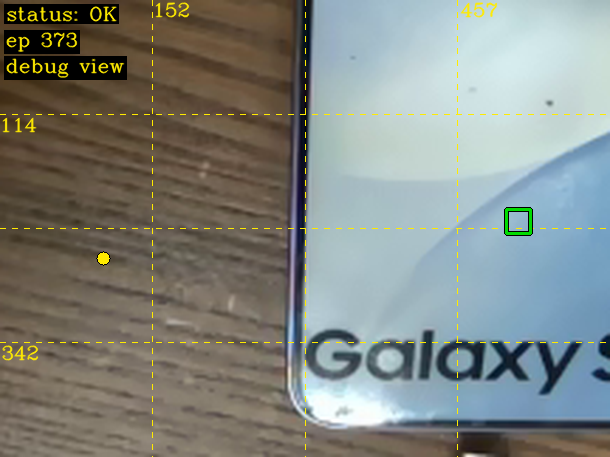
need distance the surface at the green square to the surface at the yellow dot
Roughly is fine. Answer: Looks like 6 cm.
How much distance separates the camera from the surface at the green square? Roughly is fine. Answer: Its depth is about 14 cm.
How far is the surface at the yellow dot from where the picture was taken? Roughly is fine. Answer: It's about 14 cm away.
